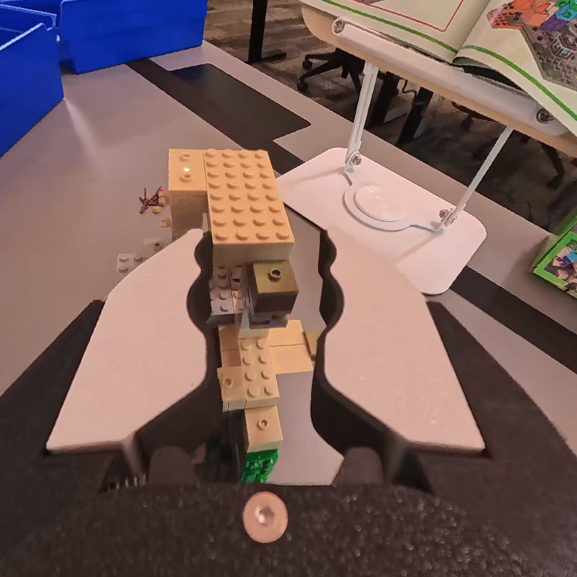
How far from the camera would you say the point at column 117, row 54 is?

55.4 cm

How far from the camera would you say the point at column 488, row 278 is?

40.3 cm

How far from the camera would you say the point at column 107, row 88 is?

51.8 cm

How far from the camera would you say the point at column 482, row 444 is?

6.7 cm

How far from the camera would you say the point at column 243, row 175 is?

14.6 cm

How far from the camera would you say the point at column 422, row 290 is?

37.0 cm

